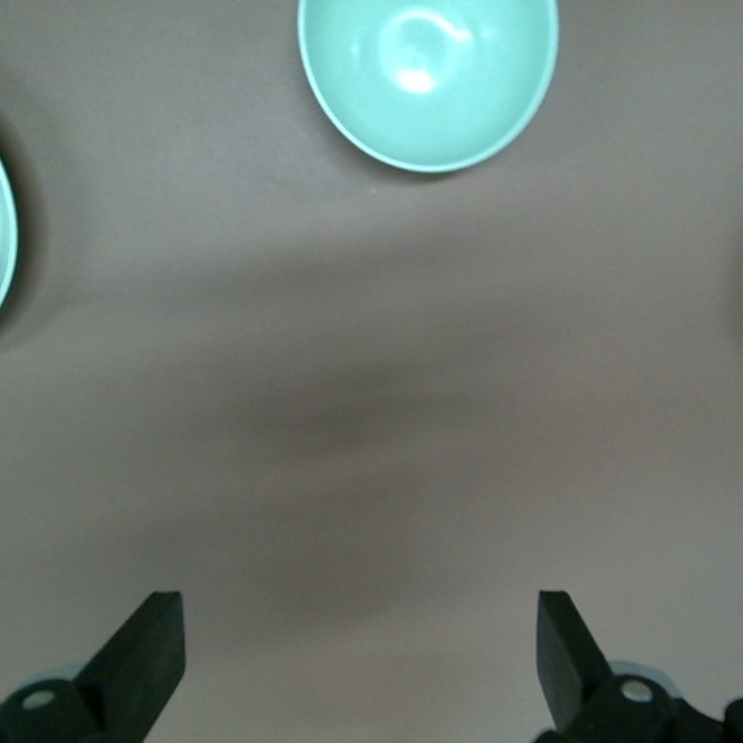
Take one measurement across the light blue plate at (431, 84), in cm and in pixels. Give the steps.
Real size ≈ 12.6 cm
Edge pixels: (311, 85), (548, 85)
Size in pixels = 548 - 311 = 237 px
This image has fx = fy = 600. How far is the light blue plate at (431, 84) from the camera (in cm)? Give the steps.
Distance = focal length · real size / size in pixels = 600 · 12.6 / 237 = 31.9 cm
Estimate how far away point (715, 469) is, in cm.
47.2
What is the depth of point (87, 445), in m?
0.403
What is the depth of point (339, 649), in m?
0.478
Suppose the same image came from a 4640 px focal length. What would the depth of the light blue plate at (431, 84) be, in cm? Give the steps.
Distance = focal length · real size / size in pixels = 4640 · 12.6 / 237 = 246.7 cm
